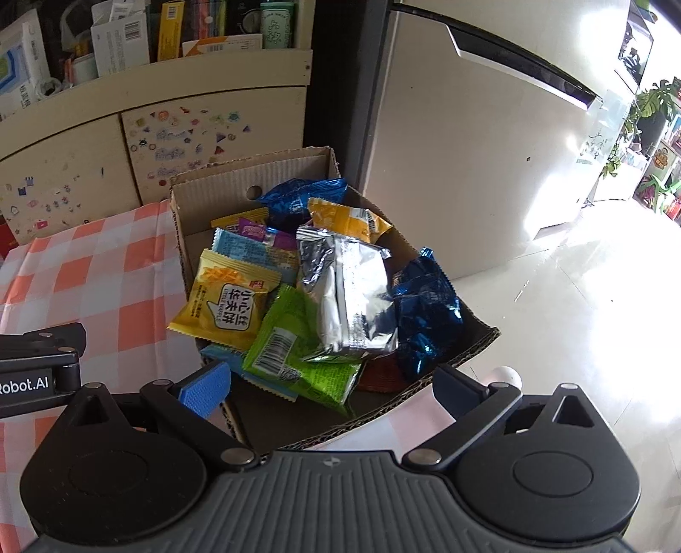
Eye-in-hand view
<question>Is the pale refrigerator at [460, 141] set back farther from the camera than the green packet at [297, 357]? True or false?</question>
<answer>True.</answer>
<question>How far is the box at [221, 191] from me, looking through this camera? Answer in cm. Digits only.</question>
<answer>32.9</answer>
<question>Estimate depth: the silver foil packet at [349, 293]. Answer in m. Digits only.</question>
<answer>0.201</answer>
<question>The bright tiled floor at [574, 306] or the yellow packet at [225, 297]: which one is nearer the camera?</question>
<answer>yellow packet</answer>
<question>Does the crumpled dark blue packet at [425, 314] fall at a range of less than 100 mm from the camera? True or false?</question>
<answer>False.</answer>
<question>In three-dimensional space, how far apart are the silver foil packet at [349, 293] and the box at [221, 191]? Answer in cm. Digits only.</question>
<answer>21.7</answer>
